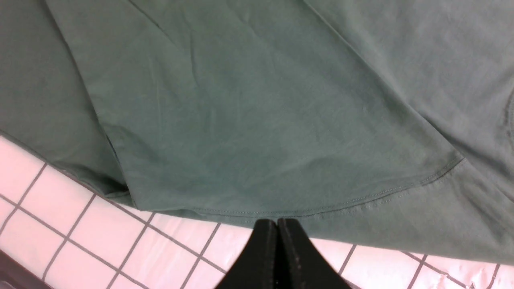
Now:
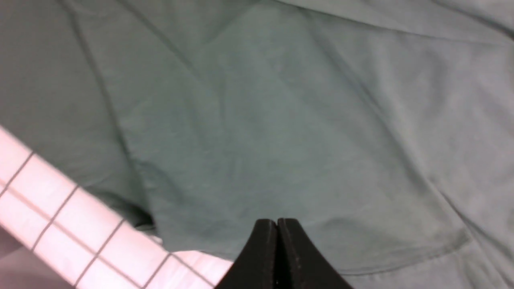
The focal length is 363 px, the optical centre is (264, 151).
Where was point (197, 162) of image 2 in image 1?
[169, 120]
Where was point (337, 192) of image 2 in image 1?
[318, 132]
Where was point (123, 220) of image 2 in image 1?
[94, 195]
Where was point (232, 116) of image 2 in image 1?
[201, 70]
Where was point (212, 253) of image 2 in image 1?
[191, 211]
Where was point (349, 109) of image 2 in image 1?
[317, 48]
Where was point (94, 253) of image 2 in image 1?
[63, 236]
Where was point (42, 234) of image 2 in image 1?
[6, 223]
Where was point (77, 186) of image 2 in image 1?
[45, 164]
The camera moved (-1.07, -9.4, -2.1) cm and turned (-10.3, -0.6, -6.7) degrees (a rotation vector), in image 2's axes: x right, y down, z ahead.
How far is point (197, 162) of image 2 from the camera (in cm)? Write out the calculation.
Same point in image 1: (169, 120)
Lens distortion: small
With the camera's turn undone = (169, 120) rotated by (10.3, 0.6, 6.7) degrees = (178, 42)
Disparity in y = 42 - 162 = -120 px
Pixels from centre = 42 - 151 = -109 px
Depth = (focal length * move down - pixels from centre * move ahead) / disparity = (363 * (-9.4) - (-109) * (-2.1)) / (-120) = (-3412.2 - 228.9) / (-120) = -3641.1 / (-120) = 30.3 cm
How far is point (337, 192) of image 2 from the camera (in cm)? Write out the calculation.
Same point in image 1: (318, 132)
Lens distortion: small
With the camera's turn undone = (318, 132) rotated by (10.3, 0.6, 6.7) degrees = (329, 72)
Disparity in y = 72 - 192 = -120 px
Pixels from centre = 72 - 151 = -79 px
Depth = (focal length * move down - pixels from centre * move ahead) / disparity = (363 * (-9.4) - (-79) * (-2.1)) / (-120) = (-3412.2 - 165.9) / (-120) = -3578.1 / (-120) = 29.8 cm
